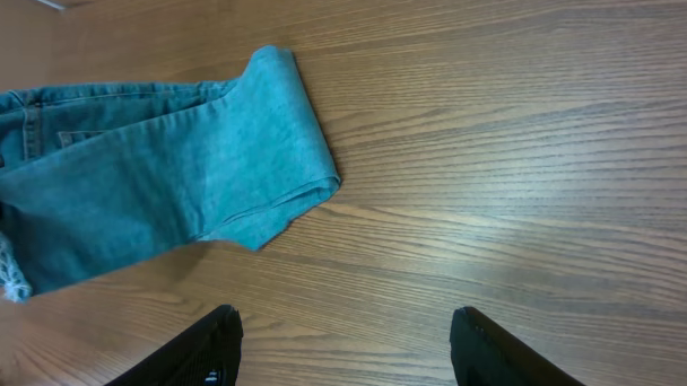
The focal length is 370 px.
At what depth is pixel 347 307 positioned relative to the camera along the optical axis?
0.456m

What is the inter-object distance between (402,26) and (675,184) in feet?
1.077

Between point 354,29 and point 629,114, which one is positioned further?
point 354,29

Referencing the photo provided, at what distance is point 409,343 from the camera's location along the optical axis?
42.1 centimetres

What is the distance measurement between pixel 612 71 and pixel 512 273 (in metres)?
0.225

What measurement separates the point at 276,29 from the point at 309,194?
0.840ft

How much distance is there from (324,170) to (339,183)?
3.2 centimetres

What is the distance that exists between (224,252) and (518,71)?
0.453 m

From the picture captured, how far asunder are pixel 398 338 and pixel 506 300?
0.424 feet

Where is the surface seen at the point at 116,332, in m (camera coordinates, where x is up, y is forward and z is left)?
(-0.242, 0.633, 0.393)

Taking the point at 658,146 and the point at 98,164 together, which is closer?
the point at 658,146

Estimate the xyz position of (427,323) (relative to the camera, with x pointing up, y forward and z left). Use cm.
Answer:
(-14.8, 41.4, -9.5)

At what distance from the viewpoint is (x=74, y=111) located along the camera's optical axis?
44.1cm

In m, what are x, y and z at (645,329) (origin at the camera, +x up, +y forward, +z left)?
(-0.125, 0.332, -0.277)

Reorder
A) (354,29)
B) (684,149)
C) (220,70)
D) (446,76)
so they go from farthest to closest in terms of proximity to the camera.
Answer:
(220,70)
(354,29)
(446,76)
(684,149)

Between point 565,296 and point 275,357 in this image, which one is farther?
point 275,357

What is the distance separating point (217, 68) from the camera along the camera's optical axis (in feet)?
1.908

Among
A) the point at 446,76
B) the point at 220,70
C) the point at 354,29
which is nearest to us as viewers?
the point at 446,76

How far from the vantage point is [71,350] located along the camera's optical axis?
682 millimetres

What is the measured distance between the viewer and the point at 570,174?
0.366 m

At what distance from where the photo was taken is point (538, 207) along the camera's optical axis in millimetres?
376

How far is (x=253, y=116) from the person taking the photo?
20.10 inches

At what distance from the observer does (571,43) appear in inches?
14.74
